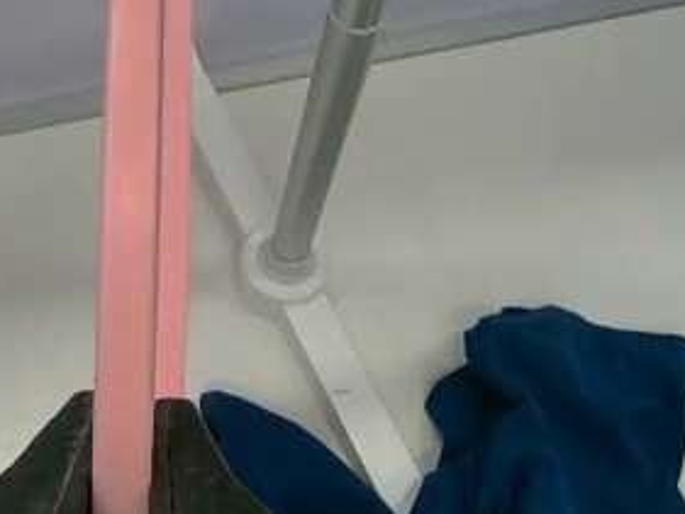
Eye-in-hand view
the surface at (466, 208) z distance from camera - 68 centimetres.
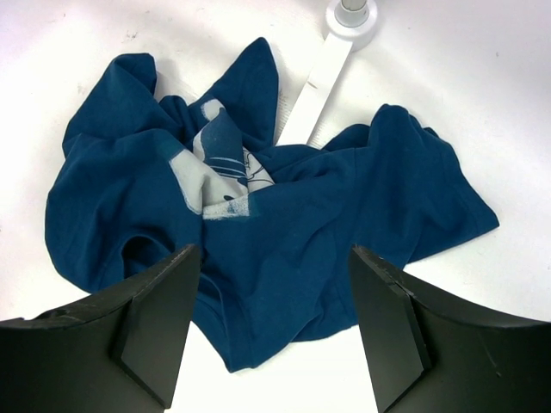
the surface at (333, 200) z distance from camera - 30 centimetres.
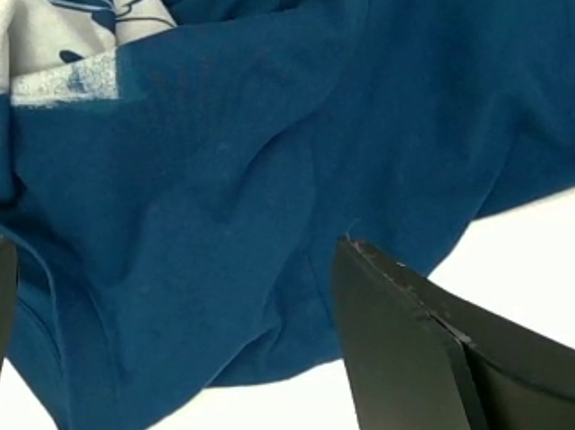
the surface at (258, 18) z distance from camera - 26 centimetres.
